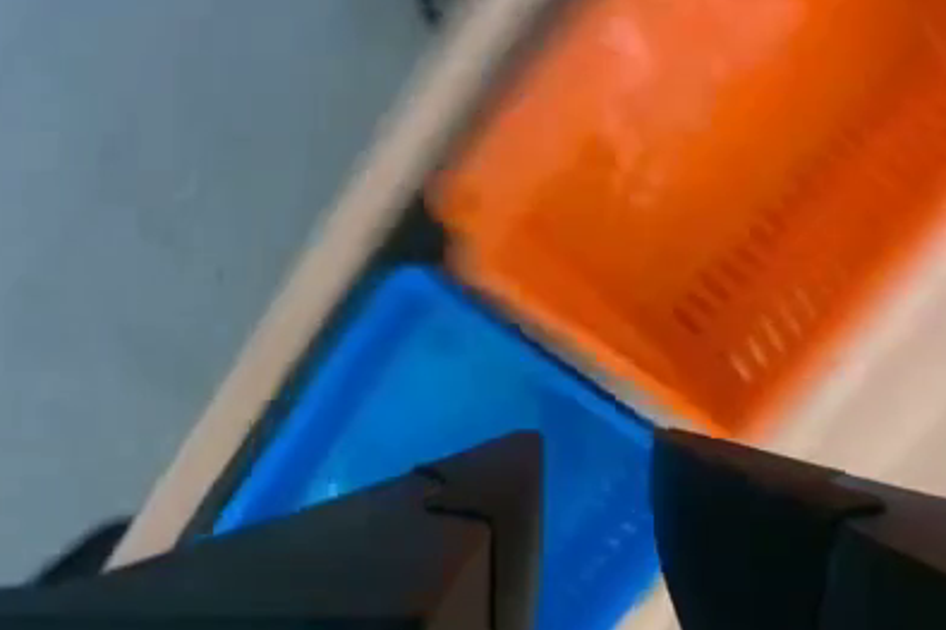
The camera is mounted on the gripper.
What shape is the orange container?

It looks rectangular, with slightly rounded corners.

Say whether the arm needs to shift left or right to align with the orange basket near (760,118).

right

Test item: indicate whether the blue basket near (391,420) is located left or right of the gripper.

left

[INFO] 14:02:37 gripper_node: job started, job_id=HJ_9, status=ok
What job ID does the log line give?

The job ID is HJ_9.

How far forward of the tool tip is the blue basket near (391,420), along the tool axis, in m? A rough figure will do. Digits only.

0.16

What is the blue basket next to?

The blue basket is next to the orange basket.

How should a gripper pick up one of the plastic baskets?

Grip it firmly by the rim.

